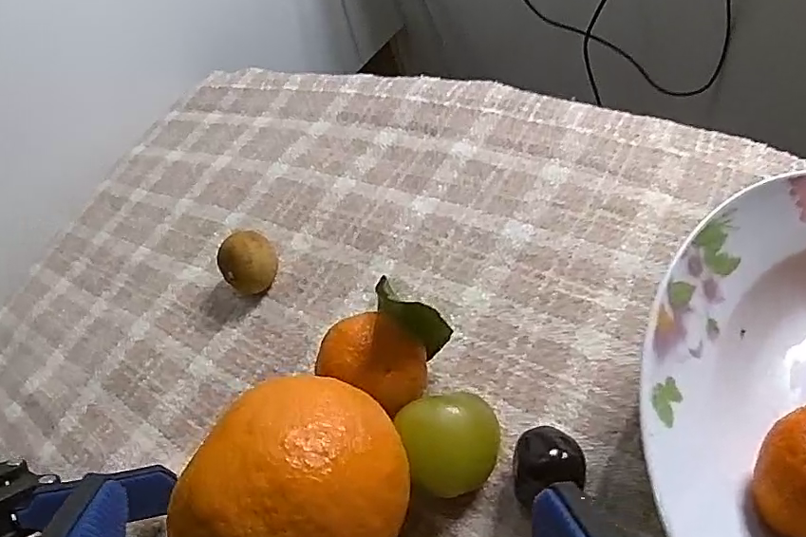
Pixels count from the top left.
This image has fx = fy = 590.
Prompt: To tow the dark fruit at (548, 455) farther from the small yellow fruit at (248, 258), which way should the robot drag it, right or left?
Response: Right

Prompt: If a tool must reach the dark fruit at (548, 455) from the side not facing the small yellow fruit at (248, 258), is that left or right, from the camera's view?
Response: Right

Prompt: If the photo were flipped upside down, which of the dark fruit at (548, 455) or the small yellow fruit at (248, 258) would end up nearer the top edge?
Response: The dark fruit

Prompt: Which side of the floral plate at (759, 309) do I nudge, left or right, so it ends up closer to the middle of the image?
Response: Right

